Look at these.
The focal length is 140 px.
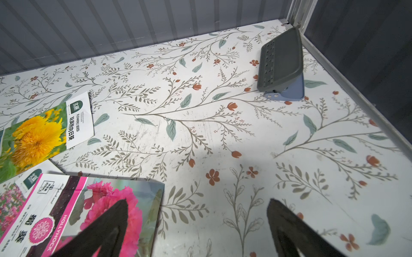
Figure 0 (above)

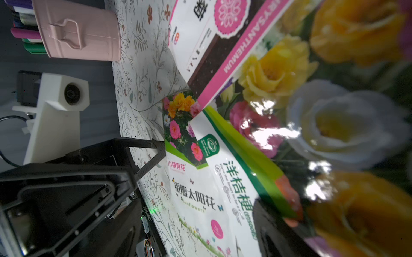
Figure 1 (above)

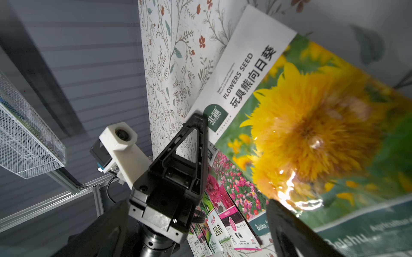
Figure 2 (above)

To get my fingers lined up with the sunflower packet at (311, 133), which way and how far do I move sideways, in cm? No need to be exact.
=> 8 cm right
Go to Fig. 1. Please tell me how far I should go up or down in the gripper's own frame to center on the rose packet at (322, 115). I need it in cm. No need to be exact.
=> 6 cm up
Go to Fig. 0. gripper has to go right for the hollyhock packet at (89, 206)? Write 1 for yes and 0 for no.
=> 0
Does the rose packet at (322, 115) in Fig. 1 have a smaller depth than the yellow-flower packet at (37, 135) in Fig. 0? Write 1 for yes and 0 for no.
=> 1
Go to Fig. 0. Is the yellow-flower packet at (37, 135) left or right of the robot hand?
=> left
